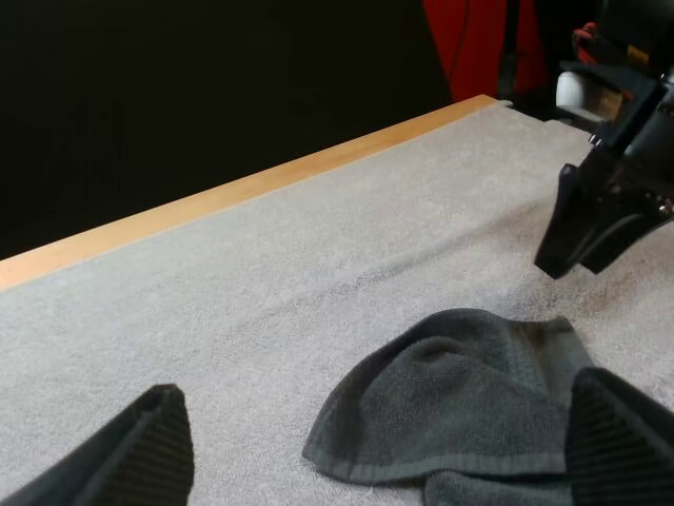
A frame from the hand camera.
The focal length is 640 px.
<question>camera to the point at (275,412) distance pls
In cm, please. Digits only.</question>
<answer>47.3</answer>
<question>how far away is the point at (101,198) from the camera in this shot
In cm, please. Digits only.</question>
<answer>118.3</answer>
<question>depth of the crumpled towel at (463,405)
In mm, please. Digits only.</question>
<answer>434</answer>
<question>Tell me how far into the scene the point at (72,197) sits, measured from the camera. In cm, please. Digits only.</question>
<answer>115.1</answer>
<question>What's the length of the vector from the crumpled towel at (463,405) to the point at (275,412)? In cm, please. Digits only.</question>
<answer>13.8</answer>
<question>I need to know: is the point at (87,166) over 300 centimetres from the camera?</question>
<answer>No</answer>
